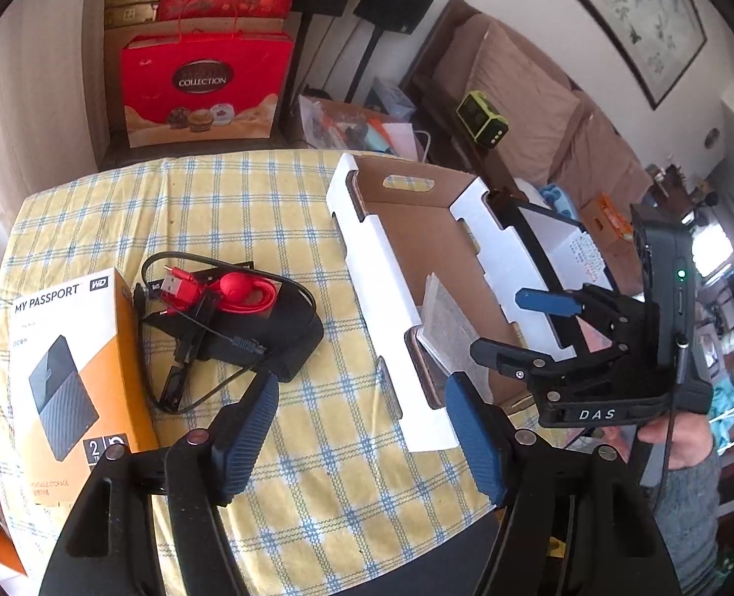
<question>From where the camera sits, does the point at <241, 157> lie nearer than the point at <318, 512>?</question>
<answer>nope</answer>
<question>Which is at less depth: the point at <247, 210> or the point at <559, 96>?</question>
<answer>the point at <247, 210></answer>
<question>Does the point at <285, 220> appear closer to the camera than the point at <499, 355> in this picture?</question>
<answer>nope</answer>
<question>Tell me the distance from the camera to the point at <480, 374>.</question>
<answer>0.250 metres</answer>
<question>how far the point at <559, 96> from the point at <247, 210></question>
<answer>1.219 metres</answer>
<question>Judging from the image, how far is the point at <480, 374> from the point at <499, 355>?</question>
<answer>0.088 metres</answer>
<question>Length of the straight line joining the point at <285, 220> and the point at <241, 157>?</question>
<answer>0.096 metres</answer>
